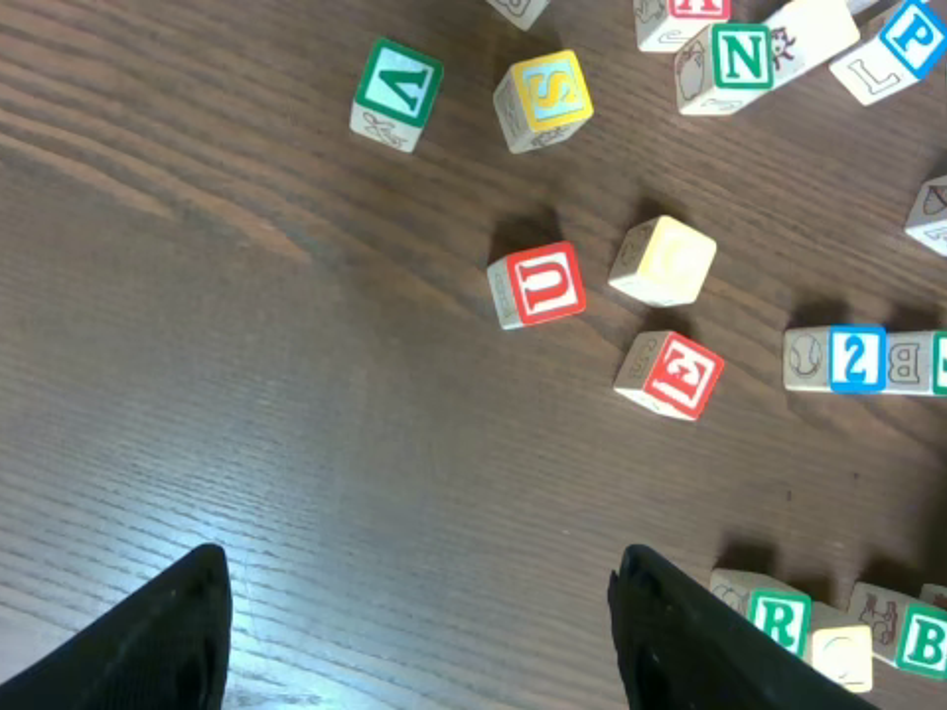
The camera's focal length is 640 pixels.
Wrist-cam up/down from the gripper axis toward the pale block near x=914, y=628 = down
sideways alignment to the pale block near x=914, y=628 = 22.8 centimetres right
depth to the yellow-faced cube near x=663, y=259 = 27.4 centimetres
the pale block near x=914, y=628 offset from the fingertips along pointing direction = 13.6 centimetres
